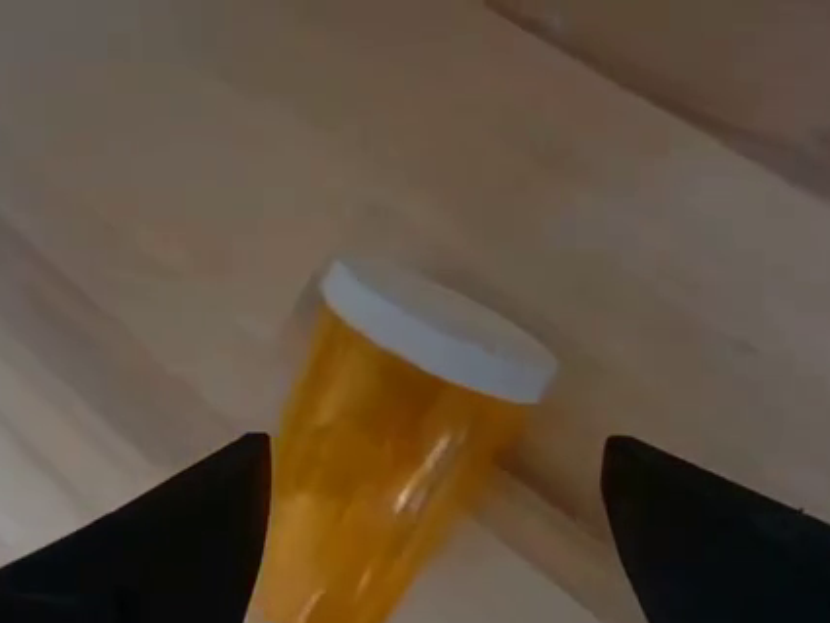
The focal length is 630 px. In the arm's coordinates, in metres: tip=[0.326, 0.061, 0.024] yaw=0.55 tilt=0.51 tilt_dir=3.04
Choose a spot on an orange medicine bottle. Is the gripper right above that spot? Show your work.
Orange medicine bottle: at (387, 479)
Spot straight below the gripper: (483, 447)
Gap right in the picture ≈ -0.016 m
Gap up in the picture ≈ -0.005 m
Picture right, in the arm's axes = (cos(yaw), sin(yaw)) = (cos(0.55), sin(0.55)) = (0.853, 0.523)
Picture up, in the arm's axes = (-sin(yaw), cos(yaw)) = (-0.523, 0.853)
Move = gap right · picture right + gap up · picture up = -0.016 · (0.853, 0.523) + (-0.005) · (-0.523, 0.853) = (-0.011, -0.013) m
Target = tip + move = (0.326, 0.061) + (-0.011, -0.013) = (0.315, 0.048) m
Length of the move = √((-0.011)² + (-0.013)²) = 0.017 m
Lined up (within 0.02 m)? 0.017 < 0.02, so yes
